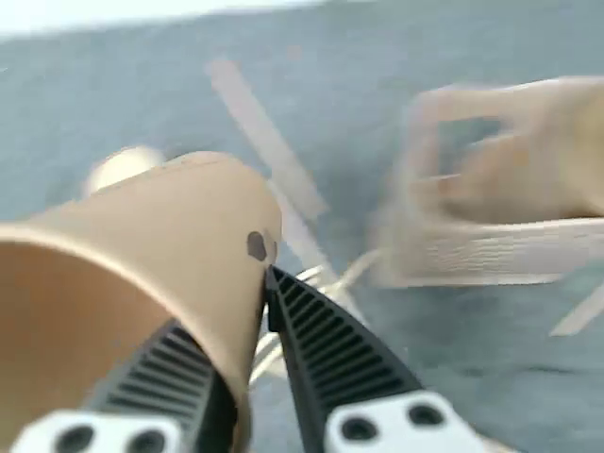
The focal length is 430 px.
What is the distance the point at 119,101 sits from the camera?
0.422 m

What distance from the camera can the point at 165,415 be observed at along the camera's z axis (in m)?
0.078

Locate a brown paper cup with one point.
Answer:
(132,255)

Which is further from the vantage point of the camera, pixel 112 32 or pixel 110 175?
pixel 112 32

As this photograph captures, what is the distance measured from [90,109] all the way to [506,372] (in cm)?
43.8

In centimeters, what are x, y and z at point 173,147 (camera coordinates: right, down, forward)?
(-12.0, -7.6, 40.2)

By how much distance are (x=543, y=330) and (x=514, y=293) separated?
0.110 ft

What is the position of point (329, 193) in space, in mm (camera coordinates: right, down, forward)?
(26, -30, 378)

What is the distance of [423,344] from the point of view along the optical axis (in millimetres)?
334

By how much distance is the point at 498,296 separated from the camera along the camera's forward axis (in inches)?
13.44

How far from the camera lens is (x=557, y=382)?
319 mm

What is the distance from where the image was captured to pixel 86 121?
417mm

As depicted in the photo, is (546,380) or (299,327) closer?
(299,327)

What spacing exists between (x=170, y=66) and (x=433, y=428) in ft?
1.428

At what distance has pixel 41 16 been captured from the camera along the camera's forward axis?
43.9 cm

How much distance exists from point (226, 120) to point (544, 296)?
0.314 metres

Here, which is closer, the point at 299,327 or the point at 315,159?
the point at 299,327

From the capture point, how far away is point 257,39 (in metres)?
0.432

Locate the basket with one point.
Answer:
(500,190)
